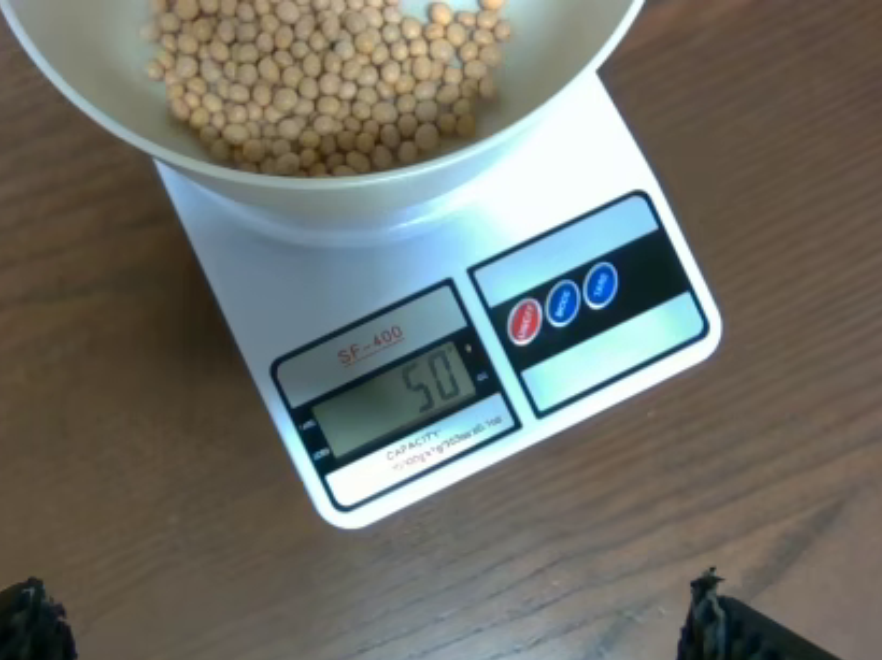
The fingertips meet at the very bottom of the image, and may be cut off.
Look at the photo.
Input: For the hand to aim right at the white bowl @ <78, 33>, up or down according to its camera? Use a full sentence.
Output: In my own camera frame, to point at the white bowl @ <78, 33> I have to go up.
Input: Should you shift left or right to be lined up with the white bowl @ <78, 33>? Use a full sentence.
Output: To reach the white bowl @ <78, 33>, the hand has to go left.
Input: How far must the jaws travel forward to reach the level of the white bowl @ <78, 33> (centimeters)? Use a full sentence.
Output: The remaining forward travel before the fingers are even with the white bowl @ <78, 33> is 14.3 cm.
Input: Give the along-axis distance from the fingertip plane to the scale @ <454, 323>. Answer in centimeters. Use a full sentence.
Output: Moving straight along its axis, the tool tip reaches the level of the scale @ <454, 323> after 14.8 cm.
Input: How far should the hand move laterally to line up with the scale @ <454, 323> (centimeters)? Use a full sentence.
Output: The sideways correction needed to align the end effector with the scale @ <454, 323> is 2.6 cm to the right.
